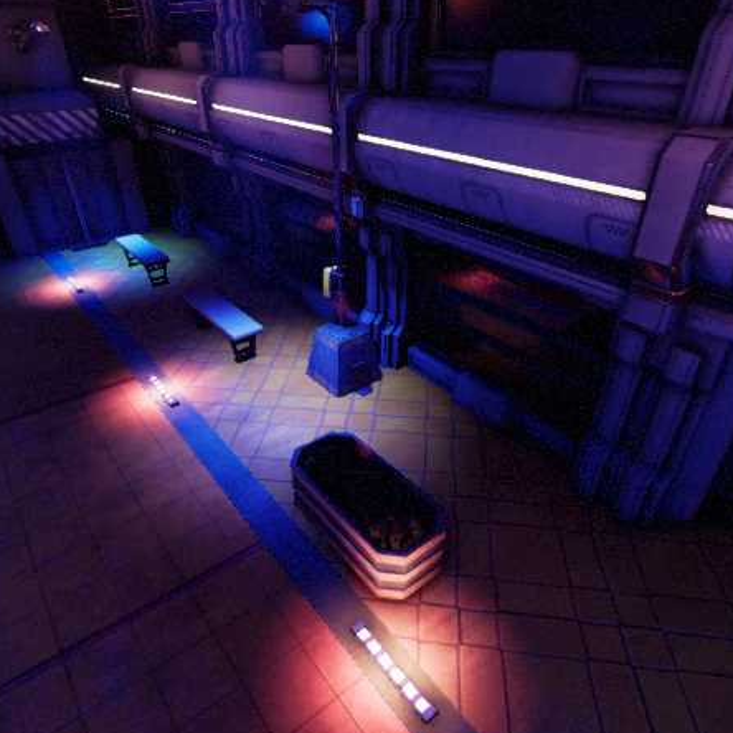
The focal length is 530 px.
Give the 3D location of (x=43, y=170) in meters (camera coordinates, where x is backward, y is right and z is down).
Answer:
(-15.11, -9.22, -5.55)

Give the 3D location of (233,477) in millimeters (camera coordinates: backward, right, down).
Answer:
(-7753, -1983, 1669)

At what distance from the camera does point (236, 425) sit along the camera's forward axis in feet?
29.0

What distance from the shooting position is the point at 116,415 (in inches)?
358

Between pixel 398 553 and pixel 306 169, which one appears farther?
pixel 306 169

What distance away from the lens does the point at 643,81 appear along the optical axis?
5.57 metres

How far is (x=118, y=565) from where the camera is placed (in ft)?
21.2

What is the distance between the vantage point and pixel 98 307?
12661 mm

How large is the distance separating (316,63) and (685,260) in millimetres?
7347

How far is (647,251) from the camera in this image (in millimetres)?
4936

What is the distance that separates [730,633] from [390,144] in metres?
7.14

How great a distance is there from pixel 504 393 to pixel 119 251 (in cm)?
1280

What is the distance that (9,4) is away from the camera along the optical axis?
1391 centimetres

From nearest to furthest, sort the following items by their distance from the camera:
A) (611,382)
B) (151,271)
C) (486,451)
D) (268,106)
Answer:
(611,382), (486,451), (268,106), (151,271)

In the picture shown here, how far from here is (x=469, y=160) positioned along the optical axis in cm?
637

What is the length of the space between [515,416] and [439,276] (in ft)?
8.88

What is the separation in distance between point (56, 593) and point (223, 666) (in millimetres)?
2351

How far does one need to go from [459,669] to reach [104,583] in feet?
14.0

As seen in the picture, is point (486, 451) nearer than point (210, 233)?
Yes

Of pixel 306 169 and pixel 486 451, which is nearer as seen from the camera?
pixel 486 451

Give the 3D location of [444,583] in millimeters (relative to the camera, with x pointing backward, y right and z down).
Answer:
(-6261, 937, 2616)

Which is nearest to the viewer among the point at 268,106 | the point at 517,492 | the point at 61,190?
the point at 517,492

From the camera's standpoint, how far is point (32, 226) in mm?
15506
